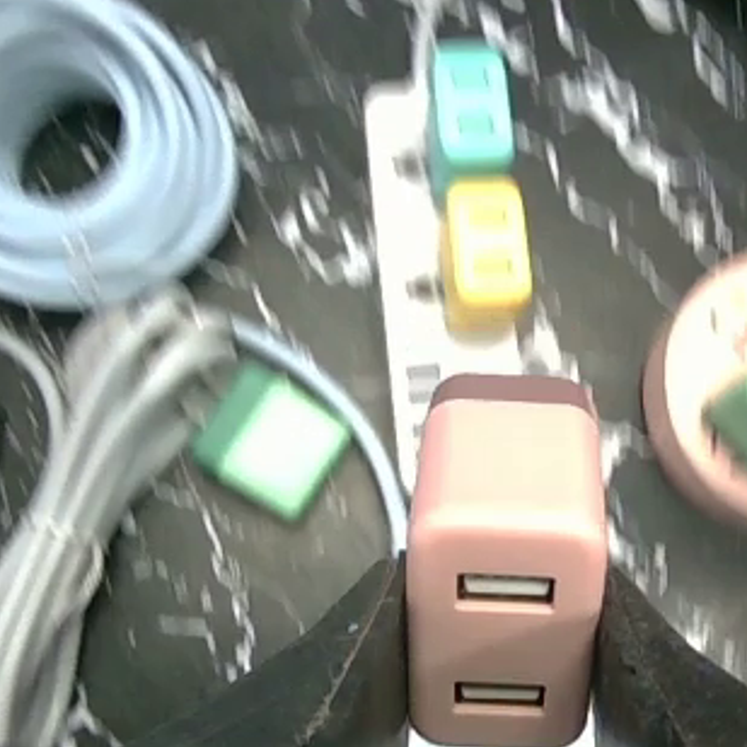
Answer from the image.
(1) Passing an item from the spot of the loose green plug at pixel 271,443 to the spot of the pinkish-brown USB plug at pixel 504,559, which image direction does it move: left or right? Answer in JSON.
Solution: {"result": "right"}
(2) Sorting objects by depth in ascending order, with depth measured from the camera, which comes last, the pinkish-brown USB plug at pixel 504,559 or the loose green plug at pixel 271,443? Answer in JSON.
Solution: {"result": "the loose green plug"}
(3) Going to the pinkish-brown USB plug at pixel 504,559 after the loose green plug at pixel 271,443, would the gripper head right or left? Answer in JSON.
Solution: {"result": "right"}
